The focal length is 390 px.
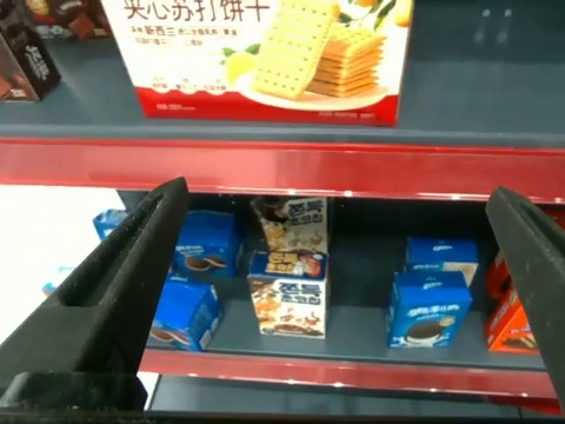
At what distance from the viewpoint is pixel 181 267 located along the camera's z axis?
688 millimetres

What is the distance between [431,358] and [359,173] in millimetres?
406

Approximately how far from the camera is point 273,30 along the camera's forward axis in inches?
9.71

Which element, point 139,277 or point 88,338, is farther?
point 139,277

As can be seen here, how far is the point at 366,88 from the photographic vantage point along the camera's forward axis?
265 millimetres

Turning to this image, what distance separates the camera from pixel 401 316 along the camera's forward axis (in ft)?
1.686

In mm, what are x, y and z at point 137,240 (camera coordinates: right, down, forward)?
(-36, 7, 99)

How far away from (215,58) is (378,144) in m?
0.128

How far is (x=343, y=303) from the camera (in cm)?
63.4

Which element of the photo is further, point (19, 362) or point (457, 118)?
point (457, 118)

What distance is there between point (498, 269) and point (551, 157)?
38.4 centimetres

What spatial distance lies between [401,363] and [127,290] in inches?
22.12

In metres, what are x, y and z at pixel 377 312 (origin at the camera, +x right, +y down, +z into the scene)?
(0.155, 0.163, 0.617)

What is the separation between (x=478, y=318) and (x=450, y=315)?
0.124 meters

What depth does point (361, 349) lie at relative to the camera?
1.901 ft

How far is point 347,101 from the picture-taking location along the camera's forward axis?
27.4cm

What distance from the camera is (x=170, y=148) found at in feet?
0.971

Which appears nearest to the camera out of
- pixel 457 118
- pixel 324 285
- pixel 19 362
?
pixel 19 362

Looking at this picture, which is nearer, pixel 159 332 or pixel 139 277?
pixel 139 277

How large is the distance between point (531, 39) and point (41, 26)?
511 mm

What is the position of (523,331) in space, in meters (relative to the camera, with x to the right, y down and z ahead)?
(0.336, 0.167, 0.512)

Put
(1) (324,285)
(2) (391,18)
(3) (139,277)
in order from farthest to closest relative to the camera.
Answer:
(1) (324,285)
(2) (391,18)
(3) (139,277)

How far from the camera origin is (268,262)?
514 millimetres
